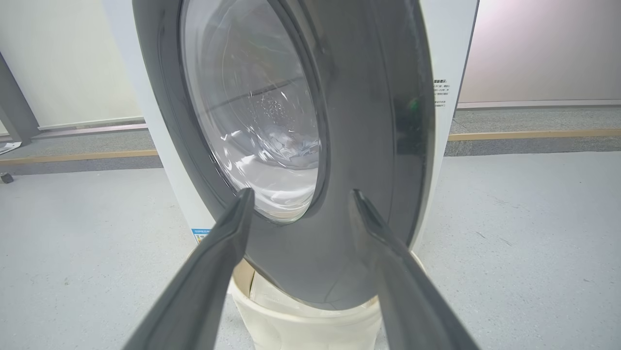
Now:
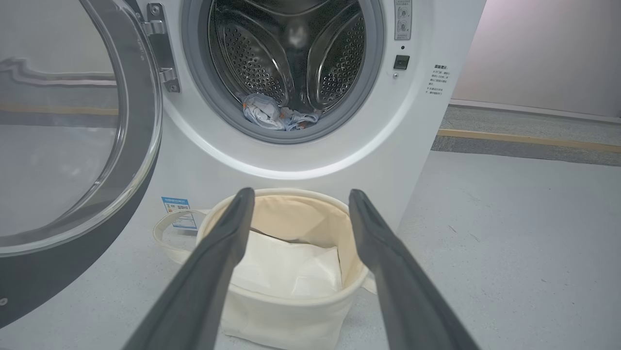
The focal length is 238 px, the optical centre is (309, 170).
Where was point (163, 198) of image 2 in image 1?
[193, 230]
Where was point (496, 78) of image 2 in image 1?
[506, 77]
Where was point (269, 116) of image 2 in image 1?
[283, 144]
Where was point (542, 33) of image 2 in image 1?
[545, 27]
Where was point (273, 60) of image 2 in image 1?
[282, 92]
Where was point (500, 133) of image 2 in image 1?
[518, 131]
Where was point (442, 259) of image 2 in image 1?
[474, 267]
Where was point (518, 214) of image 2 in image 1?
[549, 212]
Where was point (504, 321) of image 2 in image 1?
[547, 327]
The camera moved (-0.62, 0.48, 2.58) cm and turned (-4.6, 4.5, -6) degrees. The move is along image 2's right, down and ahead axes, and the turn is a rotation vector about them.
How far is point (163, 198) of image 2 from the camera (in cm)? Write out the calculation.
Same point in image 1: (193, 230)
Lens distortion: small
With the camera's turn undone = (193, 230) rotated by (4.6, -4.5, 6) degrees = (166, 199)
Parallax in x = 166 - 163 = 3 px, too small to triangulate
Depth ≈ 59.7 cm
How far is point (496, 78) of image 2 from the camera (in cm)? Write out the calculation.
Same point in image 1: (506, 77)
Lens distortion: too large to triangulate
Depth ≈ 136.4 cm
